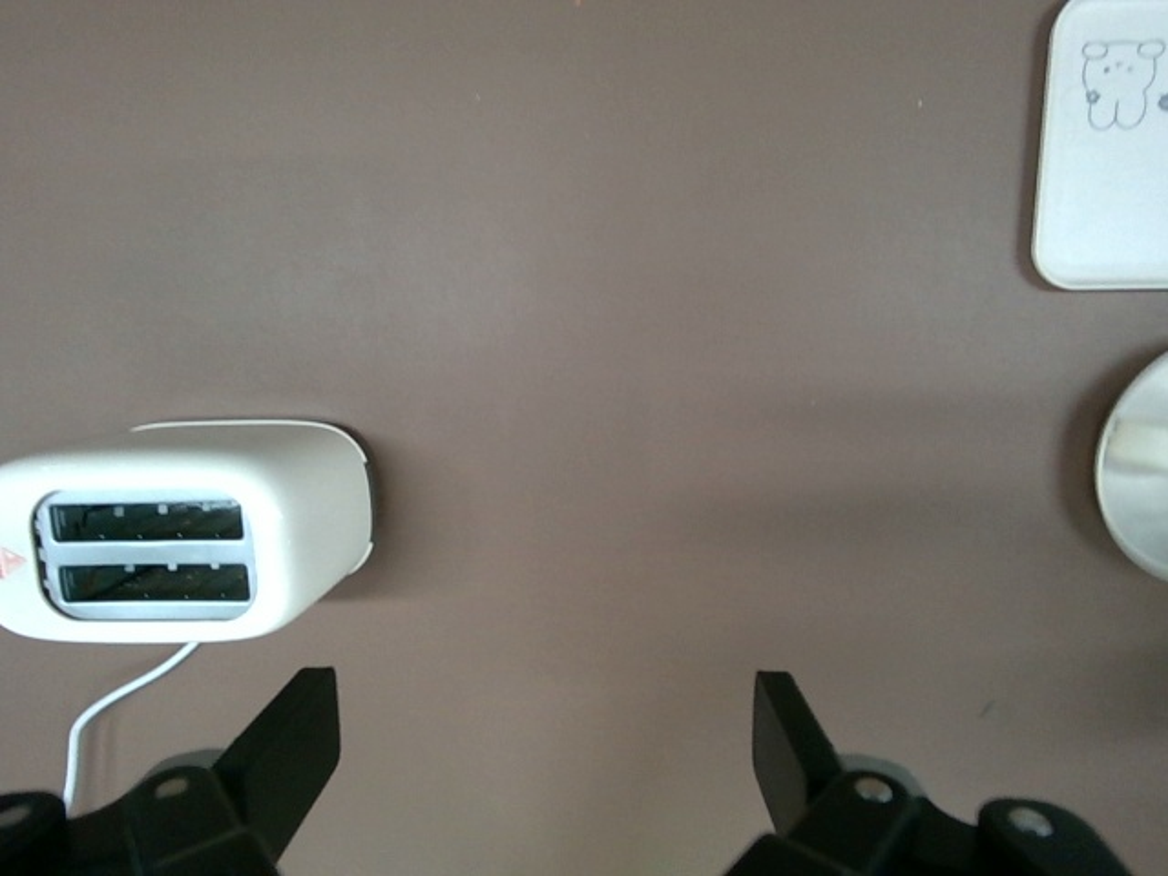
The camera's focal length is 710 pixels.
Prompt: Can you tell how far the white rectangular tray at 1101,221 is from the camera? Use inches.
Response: 21.5 inches

